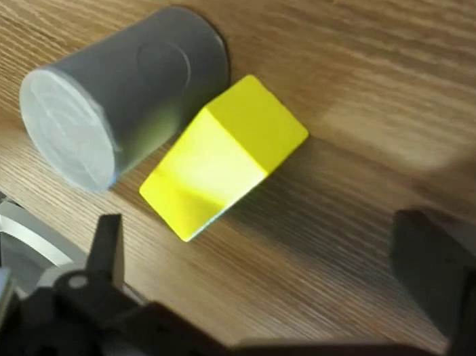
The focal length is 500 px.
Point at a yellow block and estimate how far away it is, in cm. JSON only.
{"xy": [221, 157], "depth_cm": 16.0}
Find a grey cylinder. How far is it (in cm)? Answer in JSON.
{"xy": [150, 82], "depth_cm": 15.1}
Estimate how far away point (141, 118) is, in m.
0.149
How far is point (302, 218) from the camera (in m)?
0.190
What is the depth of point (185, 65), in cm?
16.1
